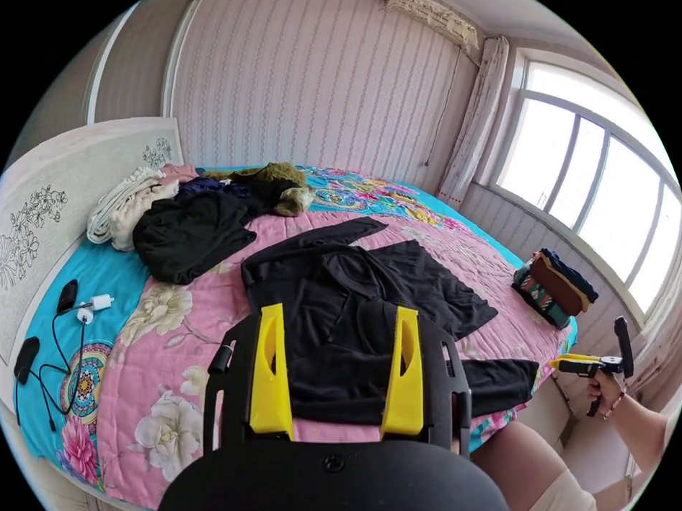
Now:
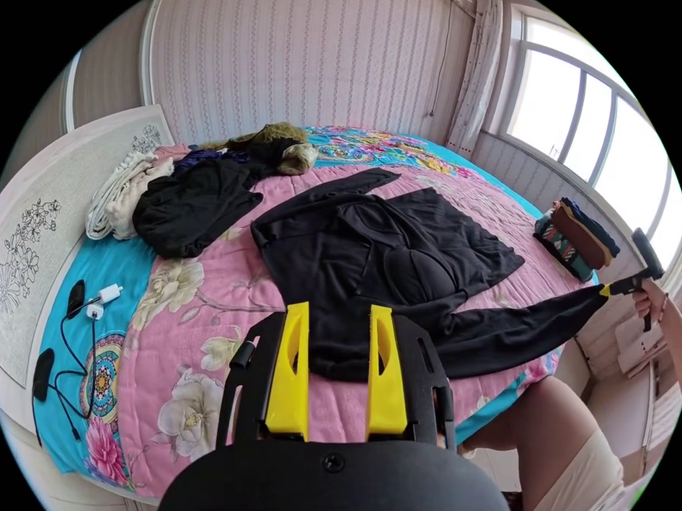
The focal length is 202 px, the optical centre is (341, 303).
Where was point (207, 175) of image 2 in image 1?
[208, 206]
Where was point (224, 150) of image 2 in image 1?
[227, 181]
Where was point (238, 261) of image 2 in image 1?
[225, 297]
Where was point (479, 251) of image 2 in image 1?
[452, 303]
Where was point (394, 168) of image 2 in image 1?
[383, 217]
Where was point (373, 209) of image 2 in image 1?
[356, 259]
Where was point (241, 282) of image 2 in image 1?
[225, 317]
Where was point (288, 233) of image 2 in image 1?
[274, 275]
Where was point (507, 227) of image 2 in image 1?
[485, 278]
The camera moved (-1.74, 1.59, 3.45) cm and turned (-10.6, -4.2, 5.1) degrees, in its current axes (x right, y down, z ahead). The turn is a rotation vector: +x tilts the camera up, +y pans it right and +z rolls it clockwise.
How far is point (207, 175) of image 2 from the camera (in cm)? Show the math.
In image 1: (208, 206)
Lens distortion: too large to triangulate
Estimated depth ≈ 44.1 cm
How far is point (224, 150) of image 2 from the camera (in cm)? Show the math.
In image 1: (227, 181)
Lens distortion: too large to triangulate
Estimated depth ≈ 63.3 cm
